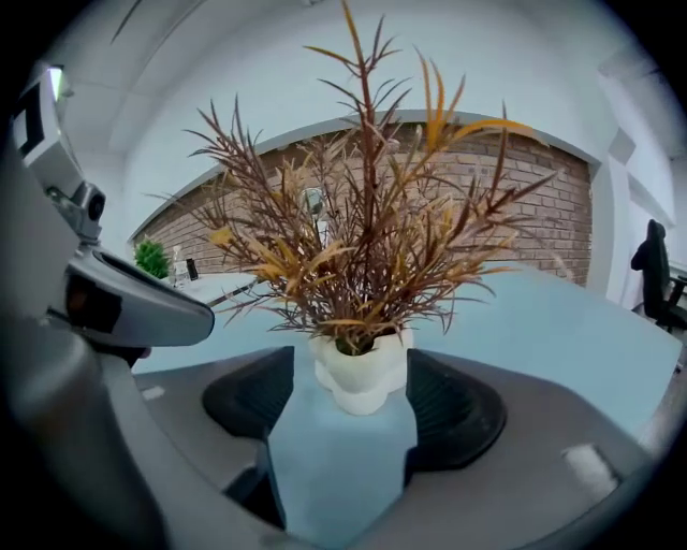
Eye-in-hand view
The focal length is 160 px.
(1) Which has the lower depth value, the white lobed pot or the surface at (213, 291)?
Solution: white lobed pot
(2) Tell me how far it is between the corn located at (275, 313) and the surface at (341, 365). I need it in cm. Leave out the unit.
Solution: Not in this picture
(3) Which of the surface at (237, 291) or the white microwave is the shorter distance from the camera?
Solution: White microwave not visible
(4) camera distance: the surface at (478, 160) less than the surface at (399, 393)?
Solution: Nope
